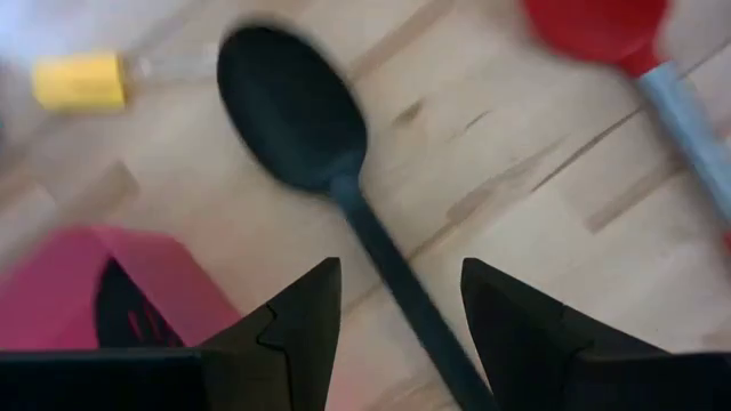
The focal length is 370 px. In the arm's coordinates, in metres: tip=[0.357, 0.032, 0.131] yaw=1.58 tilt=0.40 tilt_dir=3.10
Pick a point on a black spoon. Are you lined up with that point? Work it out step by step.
Black spoon: pixel (295, 115)
Going straight down, the gripper lands at: (382, 250)
Gap right in the image ≈ -0.049 m
Gap up in the image ≈ 0.074 m
Image right, in the arm's axes = (cos(yaw), sin(yaw)) = (cos(1.58), sin(1.58)) = (-0.009, 1.000)
Image up, in the arm's axes = (-sin(yaw), cos(yaw)) = (-1.000, -0.009)
Move = gap right · image right + gap up · image up = -0.049 · (-0.009, 1.000) + 0.074 · (-1.000, -0.009) = (-0.074, -0.050) m
Target = tip + move = (0.357, 0.032) + (-0.074, -0.050) = (0.283, -0.018) m
Distance to move = √((-0.074)² + (-0.050)²) = 0.089 m
Lined up (within 0.02 m)? 0.089 ≥ 0.02, so no
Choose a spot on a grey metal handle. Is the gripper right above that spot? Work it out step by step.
Grey metal handle: pixel (704, 148)
Going straight down, the gripper lands at: (382, 250)
Gap right in the image ≈ 0.182 m
Gap up in the image ≈ 0.058 m
Image right, in the arm's axes = (cos(yaw), sin(yaw)) = (cos(1.58), sin(1.58)) = (-0.009, 1.000)
Image up, in the arm's axes = (-sin(yaw), cos(yaw)) = (-1.000, -0.009)
Move = gap right · image right + gap up · image up = 0.182 · (-0.009, 1.000) + 0.058 · (-1.000, -0.009) = (-0.060, 0.181) m
Target = tip + move = (0.357, 0.032) + (-0.060, 0.181) = (0.297, 0.213) m
Distance to move = √((-0.060)² + 0.181²) = 0.191 m
Lined up (within 0.02 m)? 0.191 ≥ 0.02, so no
